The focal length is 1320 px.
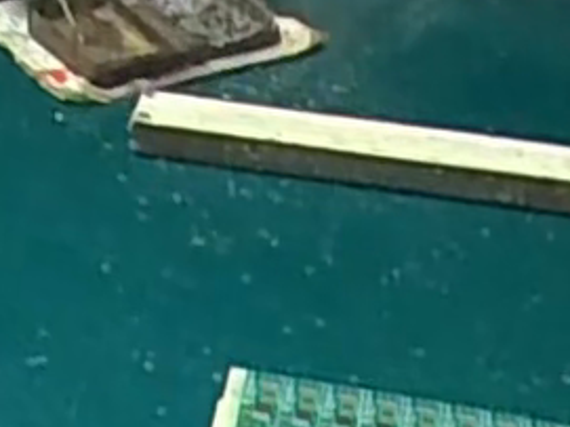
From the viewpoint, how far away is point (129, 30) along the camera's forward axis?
2.063 ft

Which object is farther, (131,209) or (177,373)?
(131,209)

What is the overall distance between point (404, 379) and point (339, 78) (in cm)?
21.8

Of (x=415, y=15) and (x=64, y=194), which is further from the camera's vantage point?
(x=415, y=15)

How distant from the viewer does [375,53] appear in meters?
0.662

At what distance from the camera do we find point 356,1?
0.711 metres

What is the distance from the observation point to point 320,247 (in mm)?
518

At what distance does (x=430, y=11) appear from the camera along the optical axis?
27.94 inches

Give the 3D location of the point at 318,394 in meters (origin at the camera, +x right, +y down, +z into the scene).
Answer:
(0.010, 0.055, 0.402)

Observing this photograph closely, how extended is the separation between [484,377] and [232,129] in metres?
0.158

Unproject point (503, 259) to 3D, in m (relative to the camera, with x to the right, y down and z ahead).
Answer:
(0.086, 0.018, 0.529)

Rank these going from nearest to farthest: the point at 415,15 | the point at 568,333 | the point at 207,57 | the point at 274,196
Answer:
the point at 568,333 → the point at 274,196 → the point at 207,57 → the point at 415,15

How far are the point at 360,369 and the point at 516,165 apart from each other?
144mm

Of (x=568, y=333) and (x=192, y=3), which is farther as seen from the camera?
(x=192, y=3)

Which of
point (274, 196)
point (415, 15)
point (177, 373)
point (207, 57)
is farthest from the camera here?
point (415, 15)

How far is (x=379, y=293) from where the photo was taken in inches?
19.73

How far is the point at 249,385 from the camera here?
402 mm

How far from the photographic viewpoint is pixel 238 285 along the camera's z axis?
494 mm

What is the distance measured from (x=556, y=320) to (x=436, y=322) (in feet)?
0.152

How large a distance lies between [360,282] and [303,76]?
16.0 cm

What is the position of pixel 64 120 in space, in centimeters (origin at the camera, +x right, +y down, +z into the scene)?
(-9.8, -4.1, 58.0)

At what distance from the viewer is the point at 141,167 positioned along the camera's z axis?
553 mm

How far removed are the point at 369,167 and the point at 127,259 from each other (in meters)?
0.117
